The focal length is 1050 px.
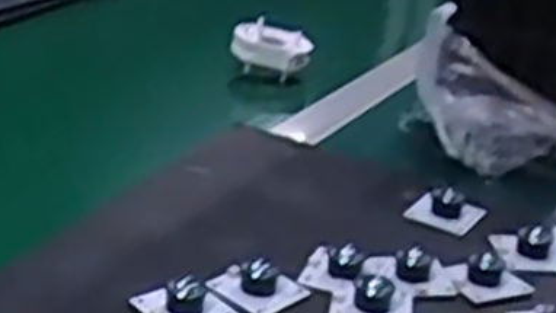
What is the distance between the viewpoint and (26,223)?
988mm

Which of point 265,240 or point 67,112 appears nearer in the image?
point 265,240

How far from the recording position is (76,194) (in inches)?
38.60

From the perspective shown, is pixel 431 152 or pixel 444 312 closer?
pixel 444 312

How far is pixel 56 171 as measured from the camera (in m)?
0.971

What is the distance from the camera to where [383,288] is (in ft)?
1.902

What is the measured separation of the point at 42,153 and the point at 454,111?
1.289 feet

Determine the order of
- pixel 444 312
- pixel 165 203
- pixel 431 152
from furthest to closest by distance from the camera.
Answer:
pixel 431 152 → pixel 165 203 → pixel 444 312

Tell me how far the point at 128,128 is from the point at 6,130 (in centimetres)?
11.3

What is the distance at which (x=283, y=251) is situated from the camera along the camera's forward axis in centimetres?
63.2

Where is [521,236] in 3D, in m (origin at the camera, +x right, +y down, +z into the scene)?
(0.154, 0.051, 0.675)

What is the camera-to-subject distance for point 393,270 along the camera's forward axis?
617mm

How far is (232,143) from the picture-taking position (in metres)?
0.806

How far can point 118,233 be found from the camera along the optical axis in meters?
0.625

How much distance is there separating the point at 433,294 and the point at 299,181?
17.4 cm

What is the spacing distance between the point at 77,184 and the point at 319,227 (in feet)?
1.213

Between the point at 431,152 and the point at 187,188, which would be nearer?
the point at 187,188

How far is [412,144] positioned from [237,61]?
217 millimetres

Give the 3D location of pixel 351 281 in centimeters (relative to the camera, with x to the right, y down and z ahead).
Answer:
(4.2, 7.1, 59.4)

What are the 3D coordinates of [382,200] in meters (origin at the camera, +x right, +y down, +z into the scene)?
(0.072, 0.031, 0.736)

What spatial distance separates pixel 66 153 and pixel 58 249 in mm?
376

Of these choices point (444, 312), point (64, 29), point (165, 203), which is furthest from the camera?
point (64, 29)

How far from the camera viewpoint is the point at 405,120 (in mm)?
821
